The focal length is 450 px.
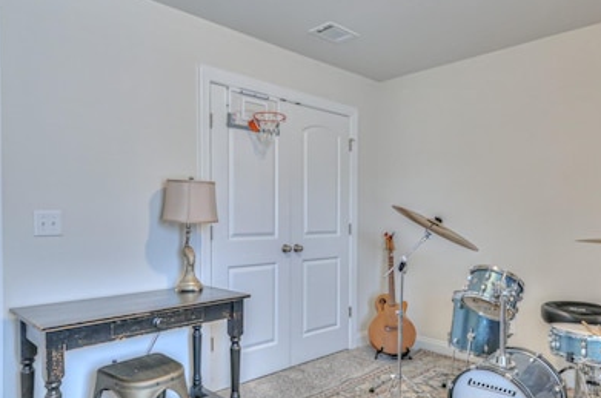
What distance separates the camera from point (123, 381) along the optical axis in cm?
199

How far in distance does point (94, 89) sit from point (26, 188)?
64 centimetres

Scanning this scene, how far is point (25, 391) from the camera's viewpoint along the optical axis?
6.67 feet

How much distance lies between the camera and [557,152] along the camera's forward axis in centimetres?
320

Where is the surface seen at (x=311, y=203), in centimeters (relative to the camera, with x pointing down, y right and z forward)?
(5, 9, 367)

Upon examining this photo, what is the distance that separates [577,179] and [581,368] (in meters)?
1.48

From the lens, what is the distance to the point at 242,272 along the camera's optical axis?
3.16 meters

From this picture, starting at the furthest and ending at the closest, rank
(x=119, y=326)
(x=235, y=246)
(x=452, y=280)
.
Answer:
(x=452, y=280)
(x=235, y=246)
(x=119, y=326)

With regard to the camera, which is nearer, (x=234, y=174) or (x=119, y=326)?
(x=119, y=326)

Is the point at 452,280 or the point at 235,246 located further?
the point at 452,280

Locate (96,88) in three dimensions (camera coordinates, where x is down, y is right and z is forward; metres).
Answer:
(-0.59, -1.11, 2.49)

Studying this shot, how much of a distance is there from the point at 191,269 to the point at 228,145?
3.07 feet

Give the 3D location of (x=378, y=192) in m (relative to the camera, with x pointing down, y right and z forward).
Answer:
(-0.04, 0.75, 4.27)

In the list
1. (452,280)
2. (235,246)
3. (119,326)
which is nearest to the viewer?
(119,326)

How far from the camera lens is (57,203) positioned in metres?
2.32

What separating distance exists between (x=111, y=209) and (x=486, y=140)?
2.80m

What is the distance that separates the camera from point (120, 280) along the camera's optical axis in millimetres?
2518

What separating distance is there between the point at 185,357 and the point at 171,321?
2.31 feet

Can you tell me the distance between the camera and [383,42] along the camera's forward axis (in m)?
3.35

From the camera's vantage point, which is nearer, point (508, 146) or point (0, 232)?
point (0, 232)

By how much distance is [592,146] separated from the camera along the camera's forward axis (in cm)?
305

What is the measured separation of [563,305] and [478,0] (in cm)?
192

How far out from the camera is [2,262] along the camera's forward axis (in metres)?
2.12
